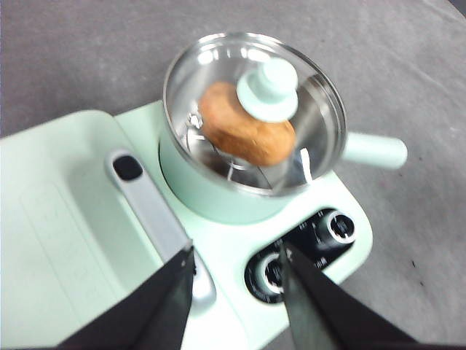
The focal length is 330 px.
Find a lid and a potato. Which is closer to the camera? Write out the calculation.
Lid: pixel (280, 85), depth ≈ 23.9 cm
Potato: pixel (261, 142), depth ≈ 27.3 cm
Depths: 23.9 < 27.3
Closer to the camera: lid
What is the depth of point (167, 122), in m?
0.252
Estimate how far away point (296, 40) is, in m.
0.535
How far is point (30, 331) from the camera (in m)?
0.221
